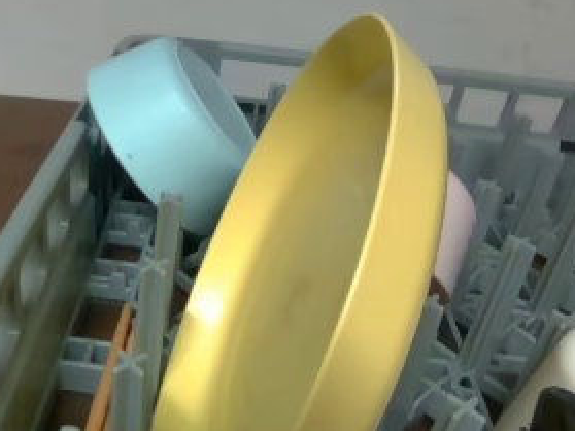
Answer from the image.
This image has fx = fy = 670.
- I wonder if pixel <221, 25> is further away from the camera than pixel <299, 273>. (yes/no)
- Yes.
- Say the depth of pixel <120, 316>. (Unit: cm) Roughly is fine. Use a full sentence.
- Pixel <120, 316> lies at roughly 34 centimetres from the camera.
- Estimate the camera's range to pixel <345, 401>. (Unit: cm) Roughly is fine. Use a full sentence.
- The camera depth at pixel <345, 401> is 14 centimetres.
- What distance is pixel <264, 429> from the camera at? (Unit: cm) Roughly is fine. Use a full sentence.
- The estimated depth of pixel <264, 429> from the camera is 22 centimetres.
